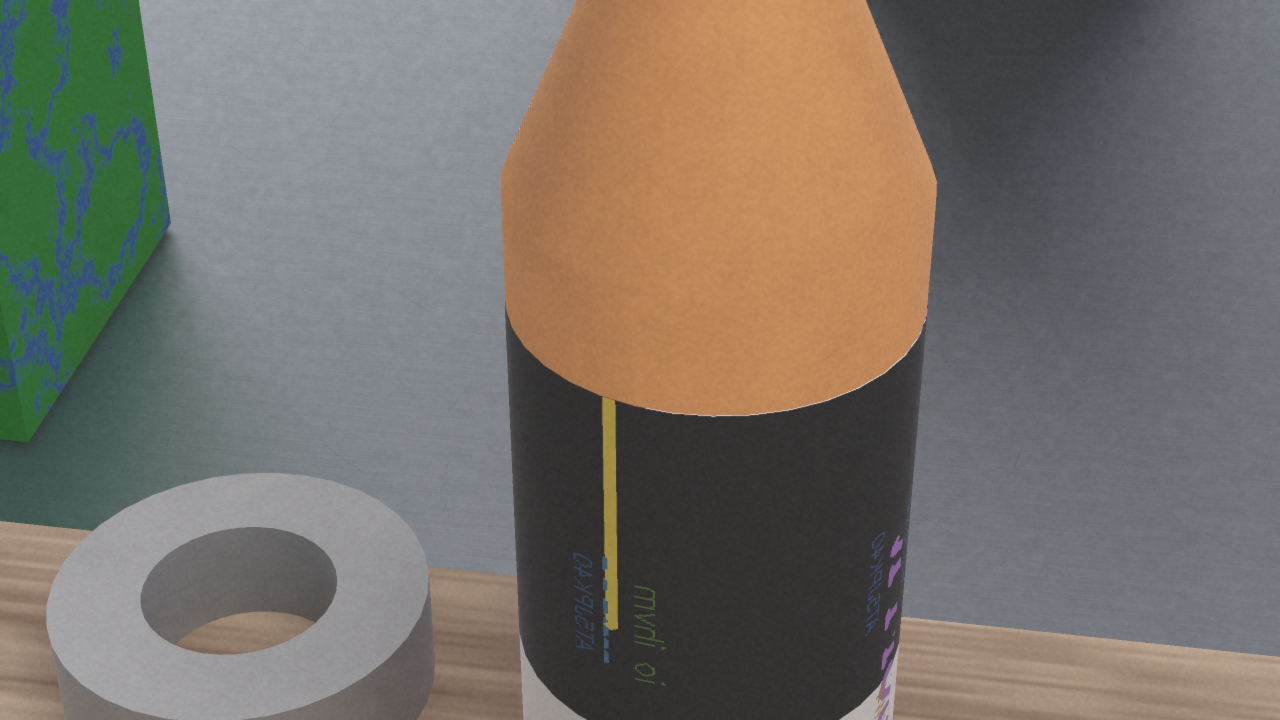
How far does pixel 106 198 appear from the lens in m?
1.926

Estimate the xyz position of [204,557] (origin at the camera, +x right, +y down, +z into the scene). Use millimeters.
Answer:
(-74, 34, 377)

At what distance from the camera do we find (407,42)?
2.408 m

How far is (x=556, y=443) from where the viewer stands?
27.6 centimetres

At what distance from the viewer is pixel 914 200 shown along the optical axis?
26.4cm

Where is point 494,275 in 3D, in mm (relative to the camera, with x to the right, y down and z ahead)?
(-133, -77, 2021)

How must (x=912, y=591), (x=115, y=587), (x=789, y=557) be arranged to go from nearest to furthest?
(x=789, y=557), (x=115, y=587), (x=912, y=591)

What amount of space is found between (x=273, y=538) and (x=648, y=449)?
0.420 feet

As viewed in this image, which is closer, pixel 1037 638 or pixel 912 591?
pixel 1037 638

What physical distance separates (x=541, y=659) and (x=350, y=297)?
5.608 feet

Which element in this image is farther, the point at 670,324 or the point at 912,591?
the point at 912,591

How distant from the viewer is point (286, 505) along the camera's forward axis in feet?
1.249

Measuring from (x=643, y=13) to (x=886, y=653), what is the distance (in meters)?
0.102

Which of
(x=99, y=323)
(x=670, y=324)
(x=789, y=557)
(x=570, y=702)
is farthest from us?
(x=99, y=323)

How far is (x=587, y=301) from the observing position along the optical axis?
0.260 meters

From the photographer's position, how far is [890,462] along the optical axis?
28.1cm

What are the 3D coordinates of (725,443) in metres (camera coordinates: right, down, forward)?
(0.010, 0.010, 0.265)

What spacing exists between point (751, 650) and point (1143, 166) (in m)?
1.970

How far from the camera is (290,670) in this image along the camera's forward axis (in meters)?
0.347

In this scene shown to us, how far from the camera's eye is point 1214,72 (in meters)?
2.345

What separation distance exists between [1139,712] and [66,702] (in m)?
0.175

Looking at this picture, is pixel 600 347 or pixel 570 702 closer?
pixel 600 347

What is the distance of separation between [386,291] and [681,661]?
173.3 centimetres
